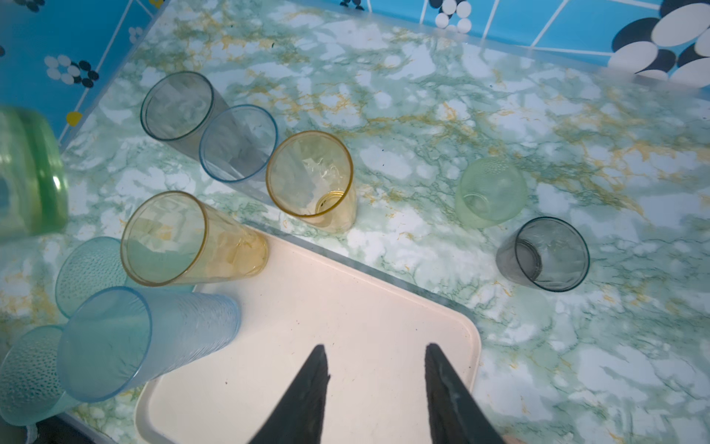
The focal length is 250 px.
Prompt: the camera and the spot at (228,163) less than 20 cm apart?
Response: No.

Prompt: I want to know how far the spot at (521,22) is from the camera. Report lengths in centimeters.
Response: 42.1 cm.

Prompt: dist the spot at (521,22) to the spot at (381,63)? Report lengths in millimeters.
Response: 243 mm.

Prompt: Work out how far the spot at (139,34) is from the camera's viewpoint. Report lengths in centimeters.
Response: 56.8 cm.

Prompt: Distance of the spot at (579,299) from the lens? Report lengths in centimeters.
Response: 31.7 cm.

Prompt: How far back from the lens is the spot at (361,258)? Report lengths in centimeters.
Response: 35.3 cm.

